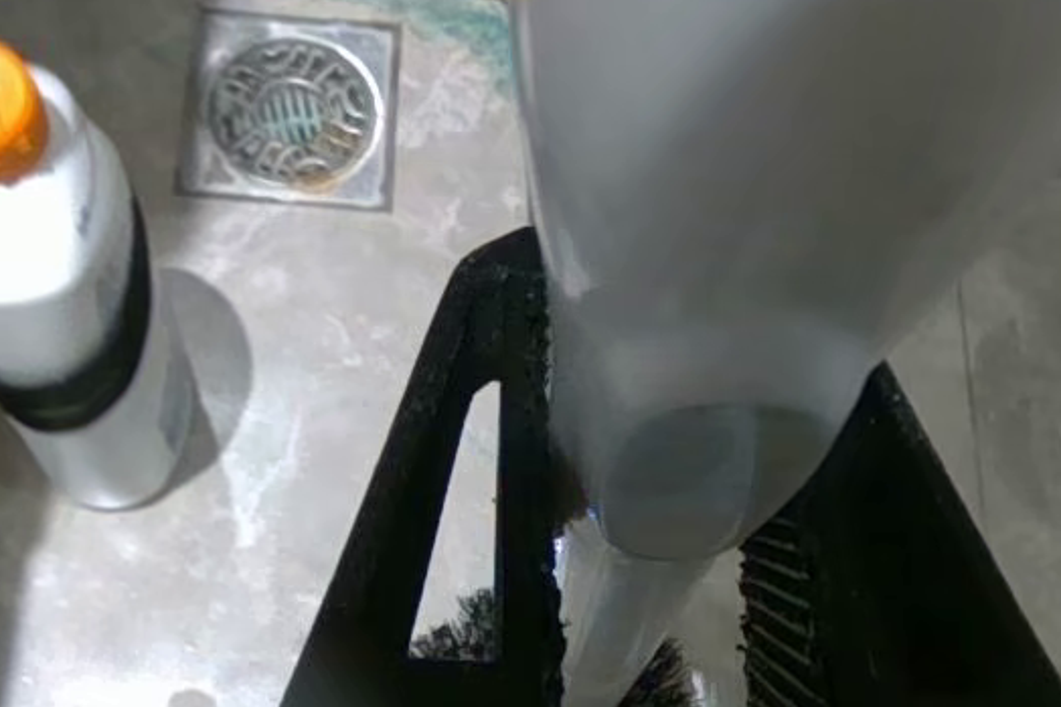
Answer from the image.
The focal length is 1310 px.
**Suppose the cleaner bottle located at column 27, row 233 was accidentally set down in the floor drain's spot. To return it, should it go left or right in this view?**
left

**Put a dot at the midpoint of the cleaner bottle located at column 27, row 233 and the floor drain: is the cleaner bottle located at column 27, row 233 to the dot's right or left?**
left

